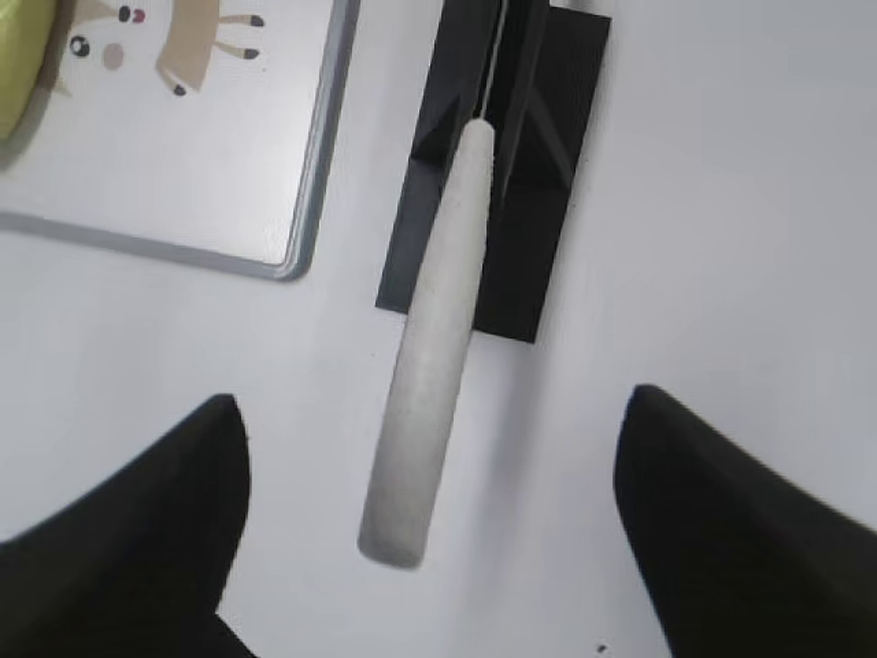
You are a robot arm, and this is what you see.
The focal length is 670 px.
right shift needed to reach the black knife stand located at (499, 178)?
Yes.

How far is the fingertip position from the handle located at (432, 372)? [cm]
6.2 cm.

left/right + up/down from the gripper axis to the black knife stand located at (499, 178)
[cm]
Right: 2.1 cm, up: 2.4 cm.

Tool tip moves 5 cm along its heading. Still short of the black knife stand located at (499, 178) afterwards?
Yes.

